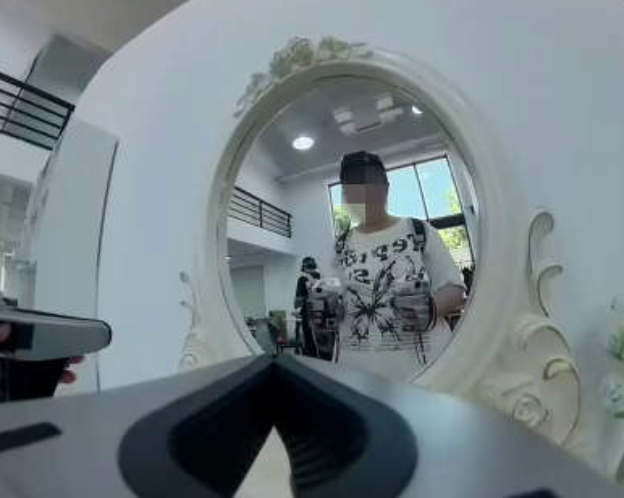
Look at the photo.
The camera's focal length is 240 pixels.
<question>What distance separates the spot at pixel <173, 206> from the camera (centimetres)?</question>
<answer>The camera is 55.3 centimetres from the spot at pixel <173, 206>.</answer>
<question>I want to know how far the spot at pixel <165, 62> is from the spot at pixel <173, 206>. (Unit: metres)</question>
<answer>Approximately 0.797 metres.</answer>
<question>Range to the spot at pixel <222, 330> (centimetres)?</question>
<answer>It's roughly 39.9 centimetres from the lens.</answer>
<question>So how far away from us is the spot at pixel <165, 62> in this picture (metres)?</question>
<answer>Maybe 0.774 metres.</answer>
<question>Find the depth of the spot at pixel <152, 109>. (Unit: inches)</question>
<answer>28.7 inches from the camera.</answer>
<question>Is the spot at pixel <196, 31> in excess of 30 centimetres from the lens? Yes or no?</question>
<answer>Yes</answer>
